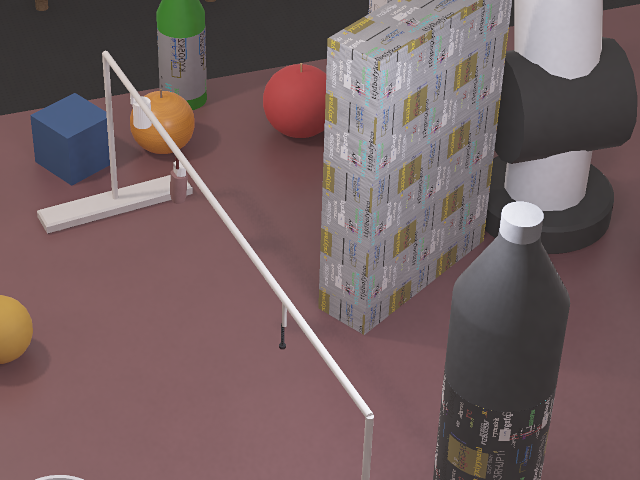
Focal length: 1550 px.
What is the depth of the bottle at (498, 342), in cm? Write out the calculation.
Actual span ≈ 8.5 cm
Edge pixels: (448, 337), (562, 349)
Span in pixels = √((562 − 448)² + (349 − 337)²) = 115 px
Depth = focal length × actual span / span in pixels = 1550 × 8.5 / 115 = 114.6 cm
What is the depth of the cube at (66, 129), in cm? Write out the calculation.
Actual span ≈ 8.5 cm
Edge pixels: (54, 103), (89, 175)
Span in pixels = √((89 − 54)² + (175 − 103)²) = 80 px
Depth = focal length × actual span / span in pixels = 1550 × 8.5 / 80 = 164.7 cm
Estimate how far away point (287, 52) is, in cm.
336.5
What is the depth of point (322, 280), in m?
1.47
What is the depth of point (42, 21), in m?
3.44
